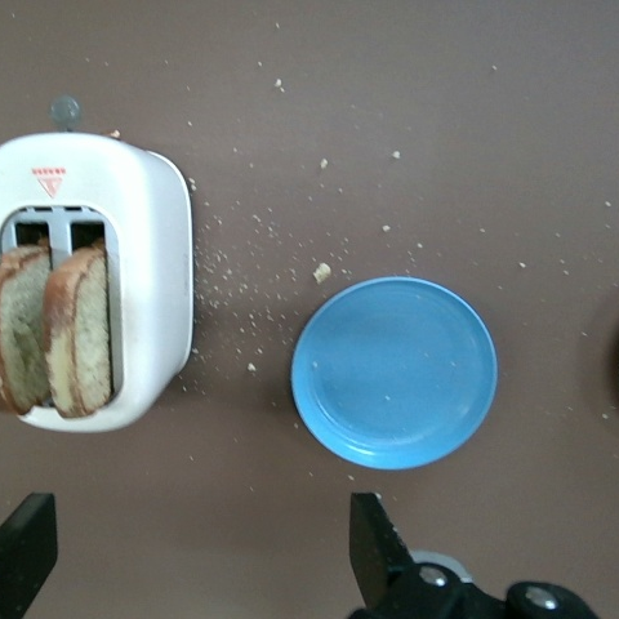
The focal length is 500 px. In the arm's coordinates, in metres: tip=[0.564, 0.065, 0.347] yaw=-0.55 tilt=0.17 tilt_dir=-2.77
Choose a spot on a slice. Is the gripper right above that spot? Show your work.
Slice: at (7, 310)
Where the gripper would land: (261, 299)
Gap right in the image ≈ -0.145 m
Gap up in the image ≈ 0.035 m (measured parallel to the ground, though from here the point appears below the landing spot)
Image right, in the arm's axes = (cos(yaw), sin(yaw)) = (cos(-0.55), sin(-0.55)) = (0.853, -0.523)
Image up, in the arm's axes = (-sin(yaw), cos(yaw)) = (0.523, 0.853)
Move = gap right × image right + gap up × image up = -0.145 × (0.853, -0.523) + 0.035 × (0.523, 0.853) = (-0.105, 0.106) m
Goal = tip + move = (0.564, 0.065) + (-0.105, 0.106) = (0.459, 0.171) m
Length of the move = √((-0.105)² + 0.106²) = 0.149 m
Lined up (within 0.02 m)? 0.149 ≥ 0.02, so no
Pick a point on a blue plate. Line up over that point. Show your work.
Blue plate: at (393, 361)
Where the gripper would land: (261, 299)
Gap right in the image ≈ 0.134 m
Gap up in the image ≈ -0.063 m
Image right, in the arm's axes = (cos(yaw), sin(yaw)) = (cos(-0.55), sin(-0.55)) = (0.853, -0.523)
Image up, in the arm's axes = (-sin(yaw), cos(yaw)) = (0.523, 0.853)
Move = gap right × image right + gap up × image up = 0.134 × (0.853, -0.523) + (-0.063) × (0.523, 0.853) = (0.081, -0.124) m
Goal = tip + move = (0.564, 0.065) + (0.081, -0.124) = (0.645, -0.059) m
Length of the move = √(0.081² + (-0.124)²) = 0.148 m
Already lined up (within 0.02 m)? 0.148 ≥ 0.02, so no
